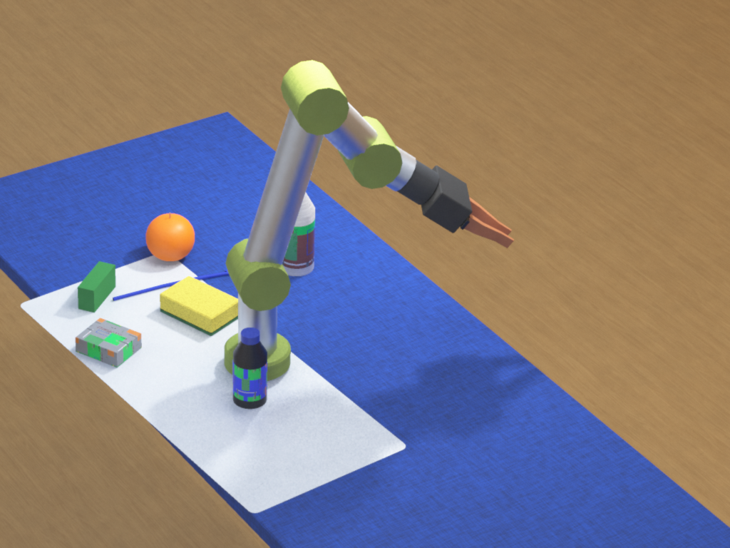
[request] The box at (108, 342) to the bottle at (249, 370), how far?
A) 0.39 metres
B) 0.19 metres
C) 0.27 metres
[reply] C) 0.27 metres
[request] Estimate depth: the bottle at (249, 370).
A) 8.05 metres
B) 4.00 metres
[reply] B) 4.00 metres
[request] Say the depth of the sponge at (199, 305).
A) 2.17 metres
B) 4.21 metres
[reply] B) 4.21 metres
